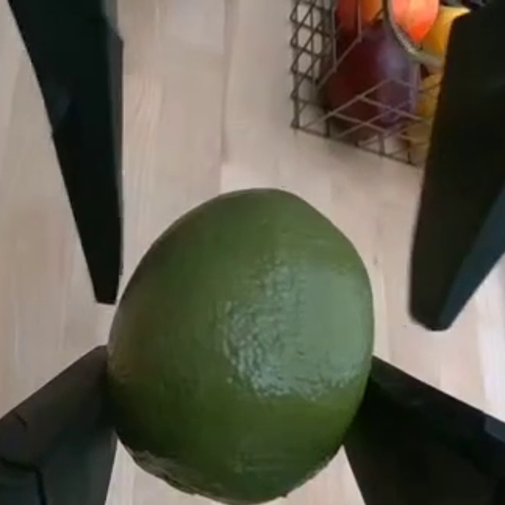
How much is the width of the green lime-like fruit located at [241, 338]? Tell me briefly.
Measured across, the green lime-like fruit located at [241, 338] comes to 4.3 centimetres.

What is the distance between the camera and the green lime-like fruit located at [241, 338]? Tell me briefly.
The range from the camera to the green lime-like fruit located at [241, 338] is 7.6 centimetres.

